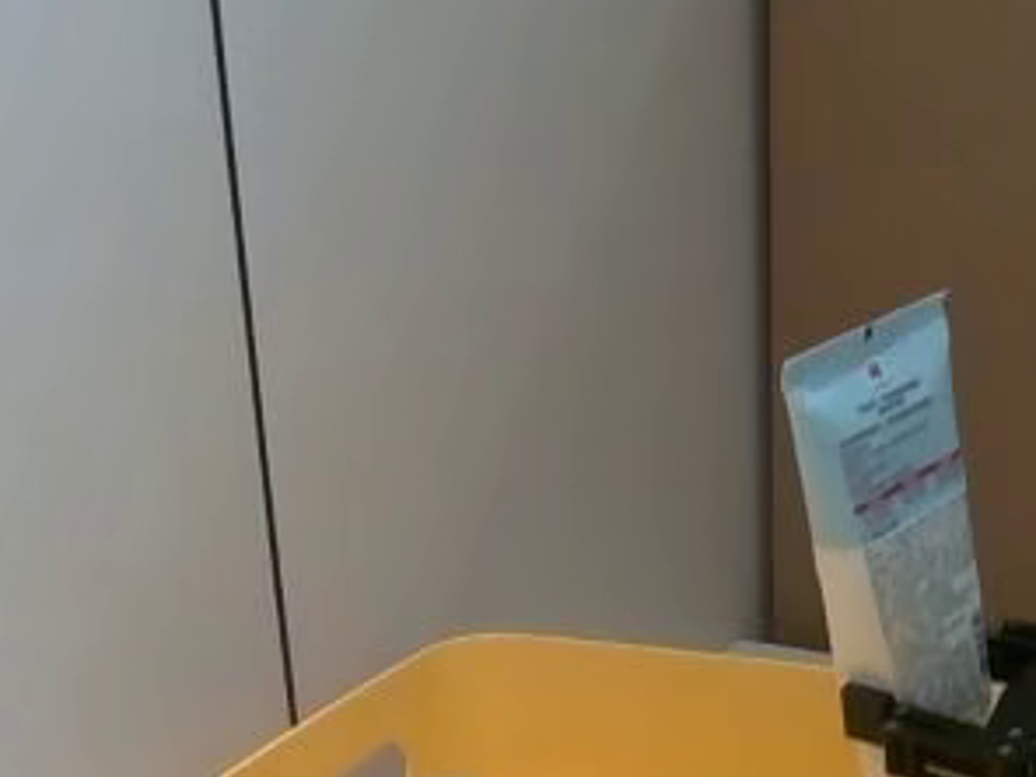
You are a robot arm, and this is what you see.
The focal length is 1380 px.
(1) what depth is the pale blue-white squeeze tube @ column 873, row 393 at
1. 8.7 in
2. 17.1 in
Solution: 2. 17.1 in
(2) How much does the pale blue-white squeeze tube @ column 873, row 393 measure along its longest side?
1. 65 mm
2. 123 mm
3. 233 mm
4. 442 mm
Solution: 2. 123 mm
